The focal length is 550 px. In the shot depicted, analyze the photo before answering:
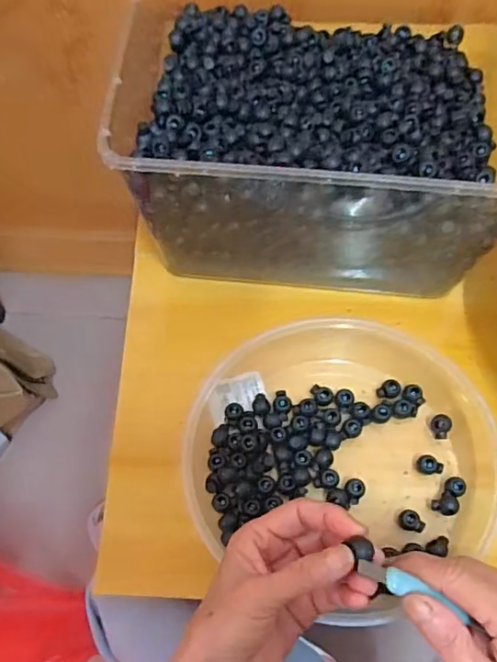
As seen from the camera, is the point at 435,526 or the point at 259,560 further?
the point at 435,526

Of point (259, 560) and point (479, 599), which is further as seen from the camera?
point (259, 560)

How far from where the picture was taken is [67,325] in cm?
108.7

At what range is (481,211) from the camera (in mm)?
423

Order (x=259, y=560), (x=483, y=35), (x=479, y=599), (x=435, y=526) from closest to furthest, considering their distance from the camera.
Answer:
1. (x=479, y=599)
2. (x=259, y=560)
3. (x=435, y=526)
4. (x=483, y=35)

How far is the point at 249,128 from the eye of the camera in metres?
0.474

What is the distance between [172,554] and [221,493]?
0.224 feet

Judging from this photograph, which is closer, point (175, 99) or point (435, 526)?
point (435, 526)

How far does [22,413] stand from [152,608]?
23.57 inches

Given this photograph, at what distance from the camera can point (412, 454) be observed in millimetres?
424

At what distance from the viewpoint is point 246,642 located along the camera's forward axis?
25.5 cm

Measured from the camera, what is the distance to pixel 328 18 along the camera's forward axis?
697 millimetres

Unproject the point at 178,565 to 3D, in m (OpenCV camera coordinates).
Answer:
(-0.055, 0.187, 0.402)

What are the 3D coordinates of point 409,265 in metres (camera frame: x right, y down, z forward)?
(0.124, -0.044, 0.452)

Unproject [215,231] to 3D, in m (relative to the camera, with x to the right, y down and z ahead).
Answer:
(-0.026, -0.069, 0.444)

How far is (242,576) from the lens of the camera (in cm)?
27.8

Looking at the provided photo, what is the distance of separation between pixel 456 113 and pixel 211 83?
20.2 centimetres

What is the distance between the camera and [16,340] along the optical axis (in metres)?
1.043

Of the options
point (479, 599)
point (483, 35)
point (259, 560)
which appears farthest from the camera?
point (483, 35)

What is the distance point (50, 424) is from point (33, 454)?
0.064m

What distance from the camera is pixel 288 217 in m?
0.418

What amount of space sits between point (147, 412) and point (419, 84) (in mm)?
364

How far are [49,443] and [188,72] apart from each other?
2.285 ft
